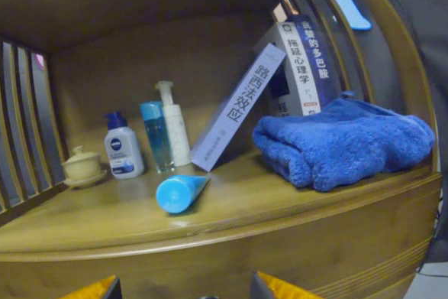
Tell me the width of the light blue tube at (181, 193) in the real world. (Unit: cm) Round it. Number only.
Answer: 3
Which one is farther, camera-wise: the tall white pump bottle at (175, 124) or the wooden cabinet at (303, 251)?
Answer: tall white pump bottle
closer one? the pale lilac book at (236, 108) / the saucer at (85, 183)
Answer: pale lilac book
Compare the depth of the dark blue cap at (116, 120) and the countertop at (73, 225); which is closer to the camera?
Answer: countertop
